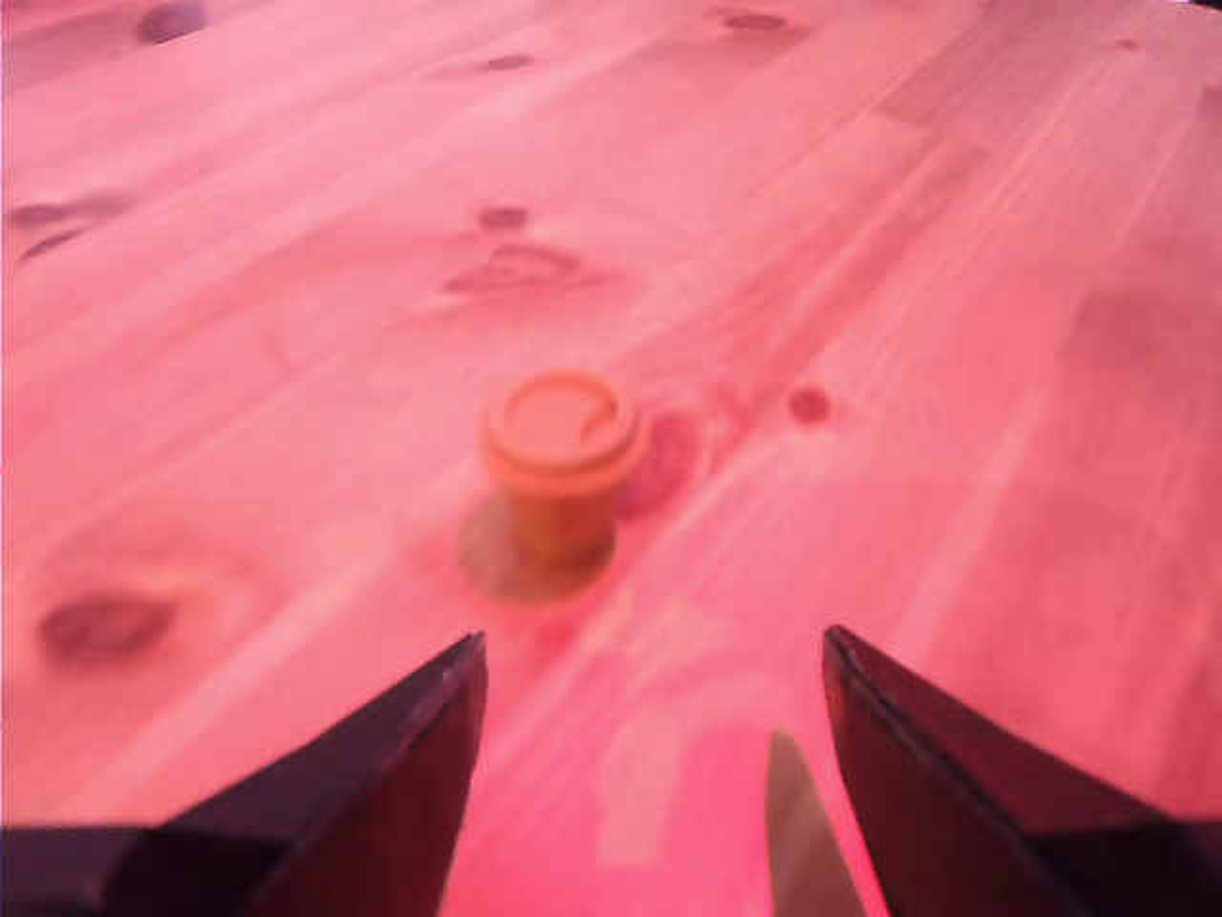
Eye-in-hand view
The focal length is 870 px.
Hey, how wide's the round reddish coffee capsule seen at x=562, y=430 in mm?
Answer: ~25 mm
